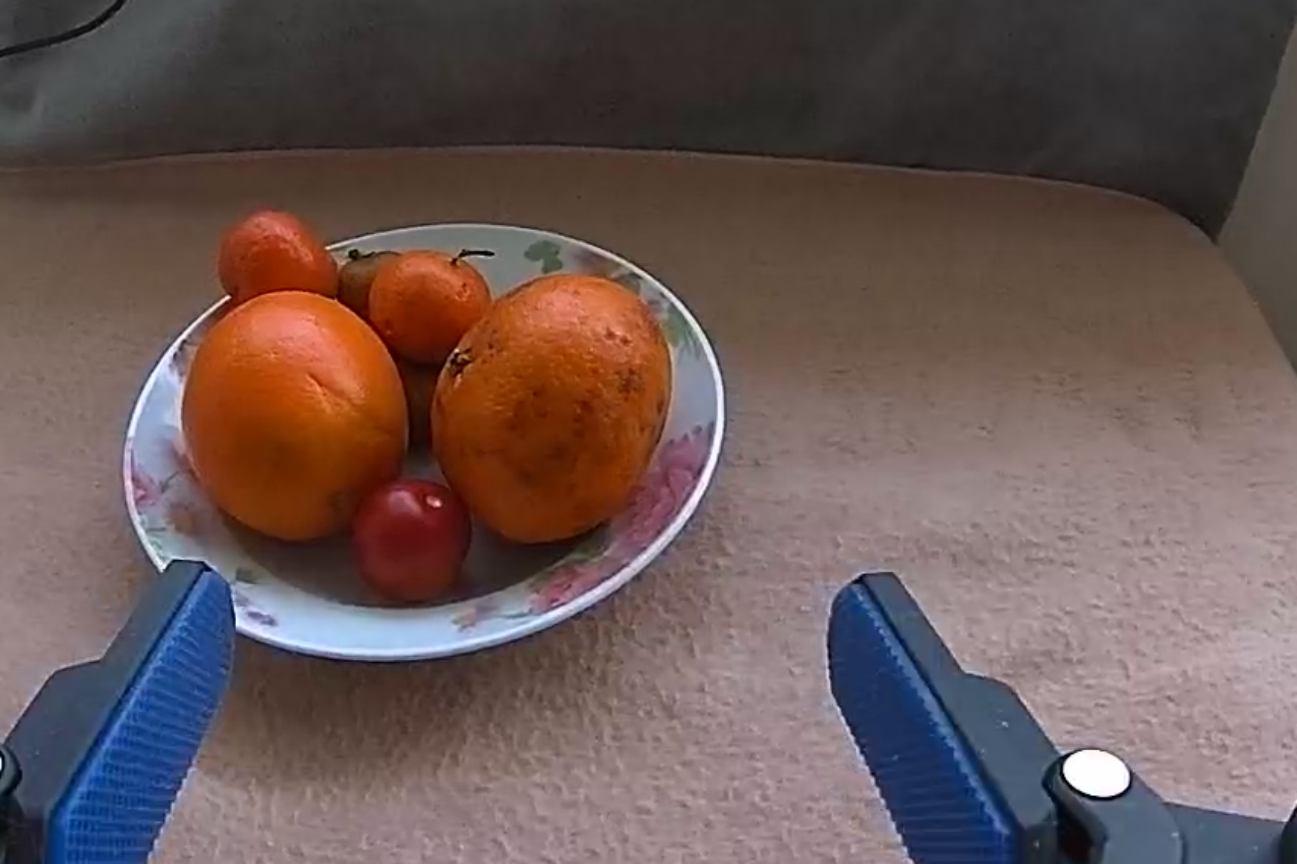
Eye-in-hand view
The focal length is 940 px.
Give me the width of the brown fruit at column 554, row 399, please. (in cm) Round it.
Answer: About 6 cm.
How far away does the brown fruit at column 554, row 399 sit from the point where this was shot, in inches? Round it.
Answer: Looks like 9 in.
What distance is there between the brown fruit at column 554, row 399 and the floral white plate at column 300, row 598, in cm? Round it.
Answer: 9 cm or so.
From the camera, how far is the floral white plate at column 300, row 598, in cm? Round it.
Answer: It's roughly 24 cm from the lens.
